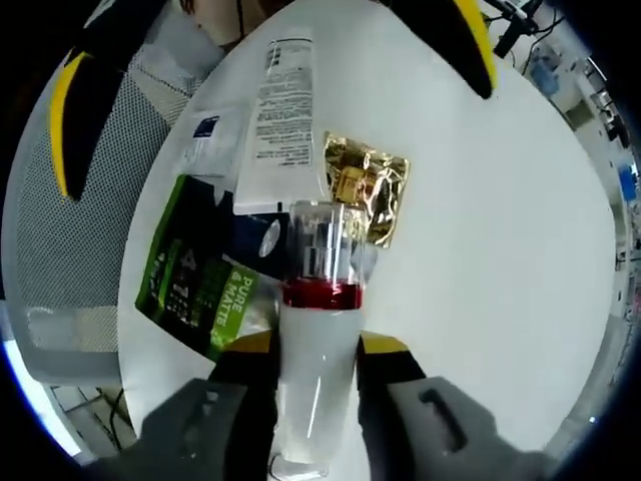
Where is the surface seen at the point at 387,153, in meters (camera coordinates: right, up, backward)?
(0.048, 0.060, -0.133)

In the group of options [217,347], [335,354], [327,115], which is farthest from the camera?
[327,115]

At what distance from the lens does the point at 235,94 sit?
0.145 m

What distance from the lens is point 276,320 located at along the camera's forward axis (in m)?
0.123

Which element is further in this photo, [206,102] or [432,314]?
[206,102]

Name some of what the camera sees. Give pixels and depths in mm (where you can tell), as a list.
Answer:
- grey mesh chair (70,200)
- green pouch (195,287): 122 mm
- gold sachet (368,185): 130 mm
- white round table (501,251)
- white tube (280,130): 119 mm
- white bottle (316,391): 82 mm

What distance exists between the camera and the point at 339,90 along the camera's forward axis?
0.141 metres

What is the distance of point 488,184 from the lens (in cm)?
12.8

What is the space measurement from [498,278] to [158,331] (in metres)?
0.281

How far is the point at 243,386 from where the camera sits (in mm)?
59

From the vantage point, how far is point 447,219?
0.418 ft

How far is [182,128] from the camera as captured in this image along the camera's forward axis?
0.144 metres

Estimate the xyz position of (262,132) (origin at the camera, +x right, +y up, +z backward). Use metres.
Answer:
(-0.036, 0.069, -0.120)

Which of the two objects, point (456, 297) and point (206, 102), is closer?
point (456, 297)

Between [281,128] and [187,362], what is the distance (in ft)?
0.613

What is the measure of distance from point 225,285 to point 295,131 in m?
0.105

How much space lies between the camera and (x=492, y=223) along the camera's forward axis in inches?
4.93

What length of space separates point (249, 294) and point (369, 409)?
9.3cm
